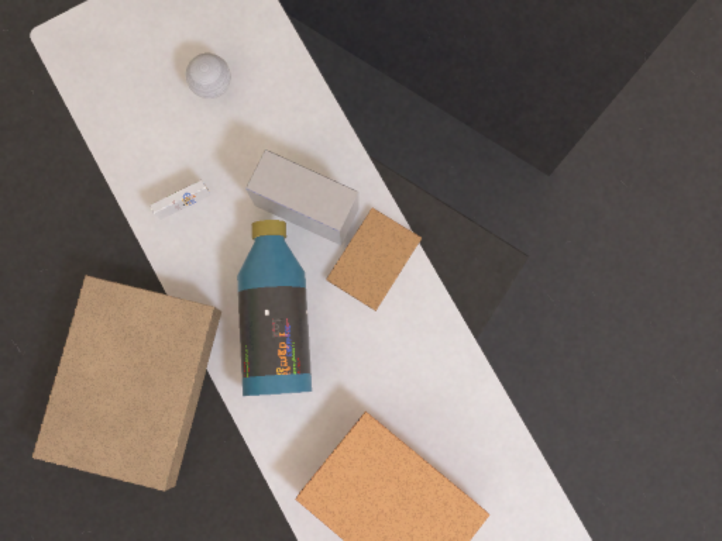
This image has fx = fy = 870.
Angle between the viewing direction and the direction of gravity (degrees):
8
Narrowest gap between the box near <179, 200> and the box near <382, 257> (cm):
13
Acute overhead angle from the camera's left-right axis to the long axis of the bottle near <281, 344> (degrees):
86
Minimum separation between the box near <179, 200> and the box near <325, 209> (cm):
4
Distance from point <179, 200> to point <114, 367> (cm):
15
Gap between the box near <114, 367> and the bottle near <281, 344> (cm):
2
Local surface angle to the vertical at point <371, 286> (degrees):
90
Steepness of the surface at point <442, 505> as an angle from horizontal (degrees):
0
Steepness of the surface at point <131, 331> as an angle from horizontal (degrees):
0
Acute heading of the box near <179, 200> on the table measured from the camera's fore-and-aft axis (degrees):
64
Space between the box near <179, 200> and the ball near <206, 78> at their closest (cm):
8
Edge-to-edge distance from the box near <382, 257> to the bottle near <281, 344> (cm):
2
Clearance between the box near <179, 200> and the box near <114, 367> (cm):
7
